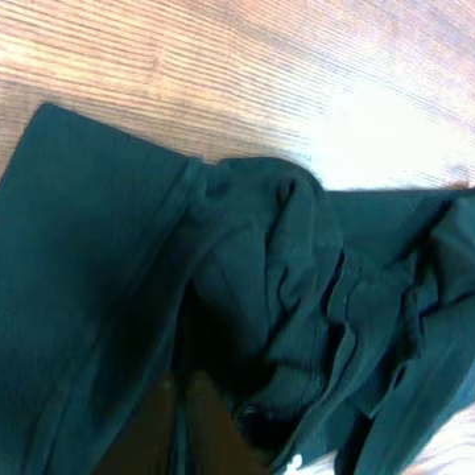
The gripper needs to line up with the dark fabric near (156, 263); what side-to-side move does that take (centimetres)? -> left: 1.2 centimetres
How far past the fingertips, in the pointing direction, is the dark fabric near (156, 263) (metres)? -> approximately 0.094 metres
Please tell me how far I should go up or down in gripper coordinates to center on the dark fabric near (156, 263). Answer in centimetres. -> down: 2.1 centimetres
